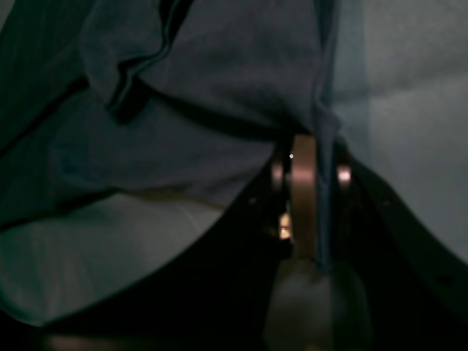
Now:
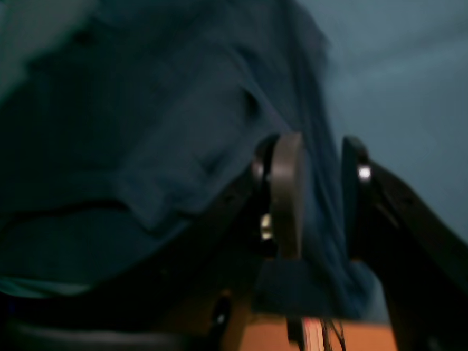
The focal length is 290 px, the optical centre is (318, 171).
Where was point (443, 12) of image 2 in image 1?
out of view
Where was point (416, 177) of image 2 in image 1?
out of view
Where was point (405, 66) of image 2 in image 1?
out of view
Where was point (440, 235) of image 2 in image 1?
on the gripper
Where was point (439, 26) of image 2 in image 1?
out of view
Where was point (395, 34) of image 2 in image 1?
out of view
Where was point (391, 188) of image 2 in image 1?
on the gripper
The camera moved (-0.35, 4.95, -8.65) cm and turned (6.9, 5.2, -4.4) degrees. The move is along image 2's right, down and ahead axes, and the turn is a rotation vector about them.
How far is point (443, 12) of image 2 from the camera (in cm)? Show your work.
Same point in image 1: out of view, so can't triangulate
Depth: about 18.6 cm
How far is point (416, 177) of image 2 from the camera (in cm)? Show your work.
Same point in image 1: out of view, so can't triangulate
Depth: about 18.8 cm
